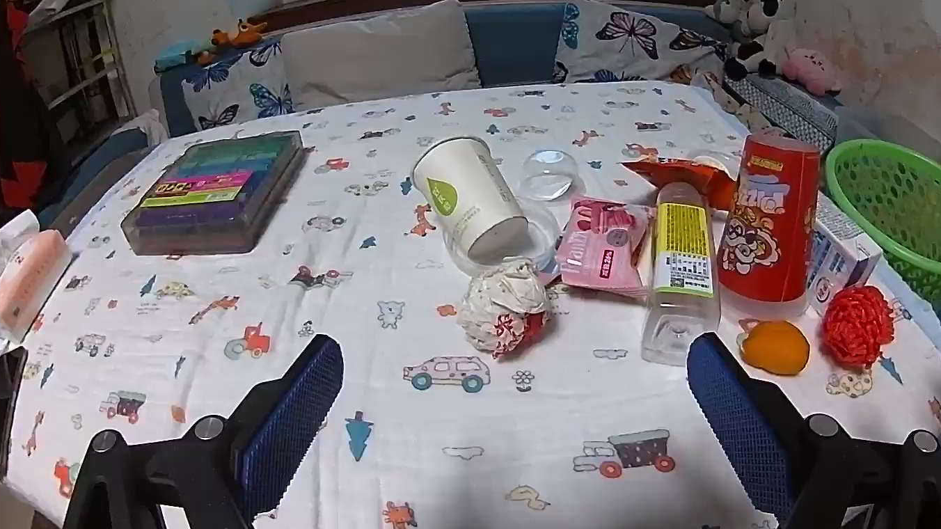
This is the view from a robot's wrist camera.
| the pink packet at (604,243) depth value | 30.7 centimetres. |
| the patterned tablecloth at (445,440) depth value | 21.8 centimetres. |
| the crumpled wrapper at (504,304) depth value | 24.3 centimetres. |
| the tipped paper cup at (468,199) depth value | 31.2 centimetres. |
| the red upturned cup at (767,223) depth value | 24.3 centimetres. |
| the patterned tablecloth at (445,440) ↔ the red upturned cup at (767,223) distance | 23.9 centimetres. |
